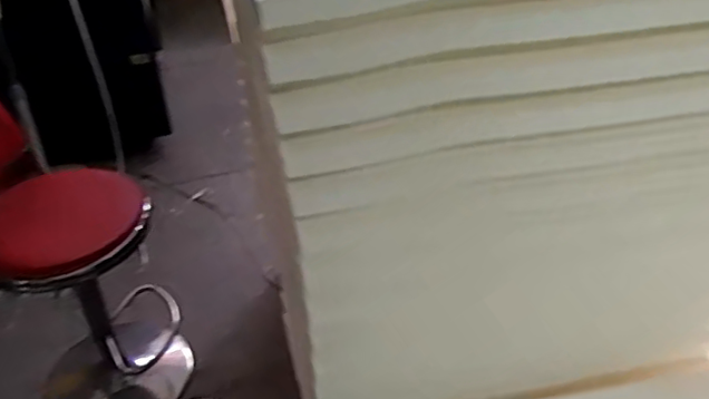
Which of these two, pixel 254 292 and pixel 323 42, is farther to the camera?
pixel 254 292

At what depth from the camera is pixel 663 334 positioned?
0.59 m

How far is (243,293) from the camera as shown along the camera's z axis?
1.97m

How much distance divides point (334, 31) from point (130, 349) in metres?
1.63

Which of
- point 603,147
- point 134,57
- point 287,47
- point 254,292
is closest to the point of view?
point 287,47

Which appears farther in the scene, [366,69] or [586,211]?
[586,211]

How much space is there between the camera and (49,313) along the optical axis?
187.0cm

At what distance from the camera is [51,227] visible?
4.529 feet

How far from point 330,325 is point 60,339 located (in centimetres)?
161.4

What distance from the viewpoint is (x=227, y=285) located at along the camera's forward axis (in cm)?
204.6

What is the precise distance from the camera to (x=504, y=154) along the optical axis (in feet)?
1.53

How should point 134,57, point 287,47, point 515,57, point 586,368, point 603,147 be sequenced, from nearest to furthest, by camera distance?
point 287,47, point 515,57, point 603,147, point 586,368, point 134,57

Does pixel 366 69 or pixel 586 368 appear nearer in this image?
pixel 366 69

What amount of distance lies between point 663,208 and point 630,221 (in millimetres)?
26

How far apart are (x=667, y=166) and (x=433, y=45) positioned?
0.697 feet

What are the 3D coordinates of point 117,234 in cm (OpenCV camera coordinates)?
(-47.9, 7.1, 137.3)

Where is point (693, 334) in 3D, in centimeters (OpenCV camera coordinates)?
(29.5, 11.8, 60.4)

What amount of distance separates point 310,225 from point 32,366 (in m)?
1.71

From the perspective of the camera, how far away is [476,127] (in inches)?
17.78

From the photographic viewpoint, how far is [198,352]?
185.6 cm

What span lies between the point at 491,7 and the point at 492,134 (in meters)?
0.09

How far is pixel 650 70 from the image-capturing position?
462 millimetres

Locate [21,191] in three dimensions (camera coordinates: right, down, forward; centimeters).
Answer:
(-72.4, -1.8, 147.3)
